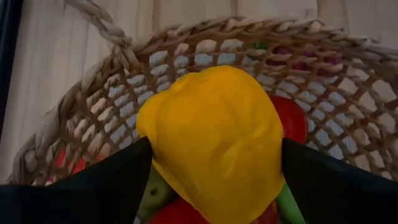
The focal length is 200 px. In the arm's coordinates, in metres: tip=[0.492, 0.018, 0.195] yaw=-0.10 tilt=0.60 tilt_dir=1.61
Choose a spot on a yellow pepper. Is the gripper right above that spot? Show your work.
Yellow pepper: at (214, 134)
Spot straight below the gripper: (219, 148)
Offset right in the image ≈ -0.001 m
Offset up in the image ≈ 0.004 m
Image right, in the arm's axes = (cos(yaw), sin(yaw)) = (cos(-0.10), sin(-0.10)) = (0.995, -0.100)
Image up, in the arm's axes = (-sin(yaw), cos(yaw)) = (0.100, 0.995)
Move = offset right × image right + offset up × image up = -0.001 × (0.995, -0.100) + 0.004 × (0.100, 0.995) = (-0.001, 0.004) m
New position = tip + move = (0.492, 0.018) + (-0.001, 0.004) = (0.491, 0.022) m
Length of the move = √((-0.001)² + 0.004²) = 0.004 m
Lined up (within 0.02 m)? 0.004 < 0.02, so yes
